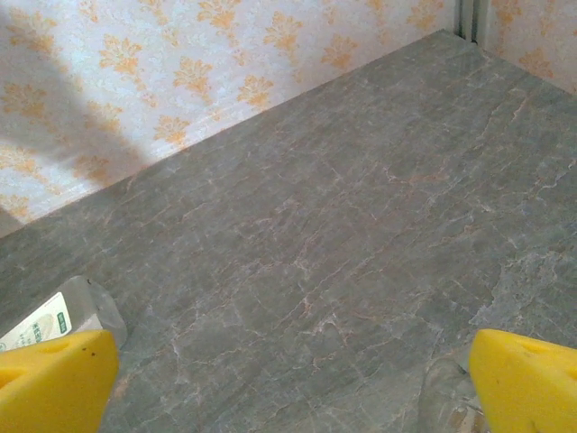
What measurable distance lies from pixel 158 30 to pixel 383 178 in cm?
34.4

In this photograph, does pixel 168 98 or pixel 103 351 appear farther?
pixel 168 98

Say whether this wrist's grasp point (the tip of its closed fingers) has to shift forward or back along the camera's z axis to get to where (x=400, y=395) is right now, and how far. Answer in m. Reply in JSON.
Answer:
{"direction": "forward", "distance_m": 0.166}

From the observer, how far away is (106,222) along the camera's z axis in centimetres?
50.9

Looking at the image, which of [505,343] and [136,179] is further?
[136,179]

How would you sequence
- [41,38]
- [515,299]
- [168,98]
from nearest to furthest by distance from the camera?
[515,299] < [41,38] < [168,98]

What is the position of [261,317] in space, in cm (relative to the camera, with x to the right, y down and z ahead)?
(-2.9, 9.9, 33.6)

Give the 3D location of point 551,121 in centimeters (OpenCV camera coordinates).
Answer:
(27.8, -9.9, 37.4)

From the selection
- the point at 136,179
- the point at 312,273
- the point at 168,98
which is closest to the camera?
the point at 312,273

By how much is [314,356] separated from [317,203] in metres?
0.171

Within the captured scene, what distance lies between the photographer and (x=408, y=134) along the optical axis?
42.8 cm

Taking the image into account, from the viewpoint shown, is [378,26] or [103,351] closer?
[103,351]

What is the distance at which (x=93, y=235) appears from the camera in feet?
1.637

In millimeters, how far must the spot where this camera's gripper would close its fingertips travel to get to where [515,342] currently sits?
53

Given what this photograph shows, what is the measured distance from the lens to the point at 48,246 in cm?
51.7

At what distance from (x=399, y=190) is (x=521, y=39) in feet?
1.030

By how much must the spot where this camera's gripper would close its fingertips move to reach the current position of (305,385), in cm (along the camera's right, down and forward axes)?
(1.0, 10.4, 19.1)

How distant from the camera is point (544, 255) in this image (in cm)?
28.9

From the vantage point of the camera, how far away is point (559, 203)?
314 mm

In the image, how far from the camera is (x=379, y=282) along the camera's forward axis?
32.1 centimetres

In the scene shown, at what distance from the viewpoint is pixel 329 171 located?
43.1 centimetres

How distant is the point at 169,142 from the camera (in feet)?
1.833

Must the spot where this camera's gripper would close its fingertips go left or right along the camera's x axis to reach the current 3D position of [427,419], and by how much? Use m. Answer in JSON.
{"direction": "right", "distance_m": 0.094}

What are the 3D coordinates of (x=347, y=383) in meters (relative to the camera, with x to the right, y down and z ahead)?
(0.044, 0.134, 0.276)

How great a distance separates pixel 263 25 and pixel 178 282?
1.180ft

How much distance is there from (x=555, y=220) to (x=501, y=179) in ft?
0.208

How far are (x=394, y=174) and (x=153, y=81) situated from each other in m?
0.353
